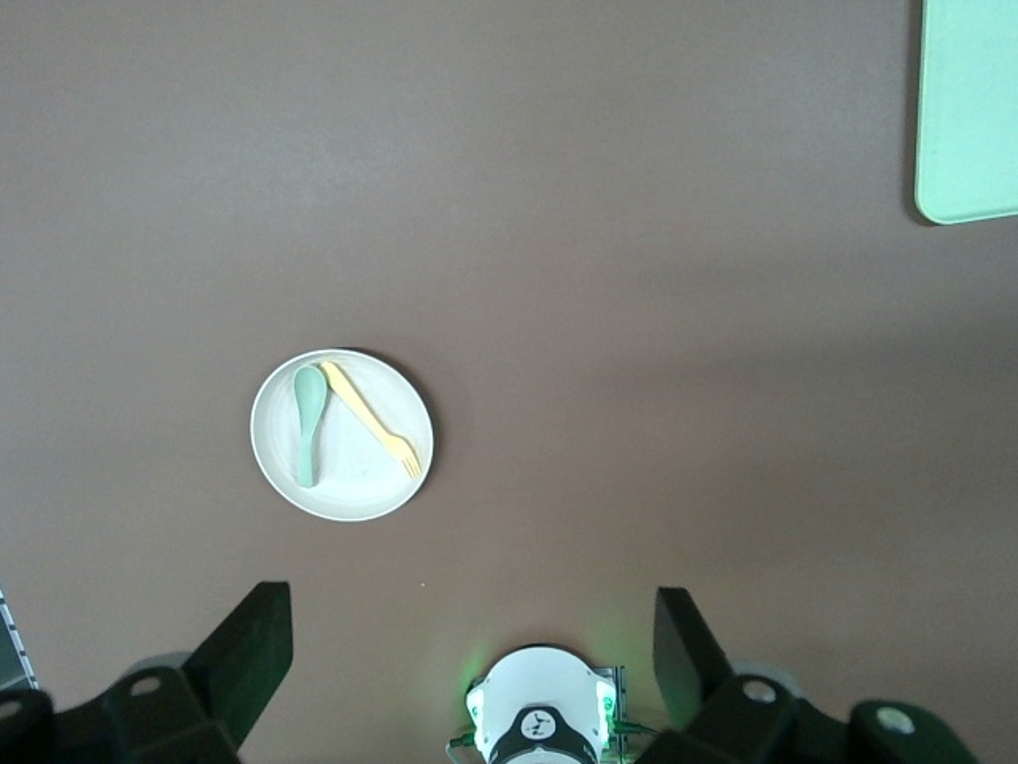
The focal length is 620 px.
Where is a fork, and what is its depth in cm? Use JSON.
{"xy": [393, 444], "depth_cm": 68.2}
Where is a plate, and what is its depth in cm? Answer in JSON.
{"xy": [361, 484], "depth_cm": 70.2}
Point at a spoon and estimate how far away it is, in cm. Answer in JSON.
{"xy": [309, 381], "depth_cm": 66.0}
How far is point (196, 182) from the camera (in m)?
0.615
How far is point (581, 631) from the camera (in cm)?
75.5
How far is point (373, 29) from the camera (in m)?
0.573
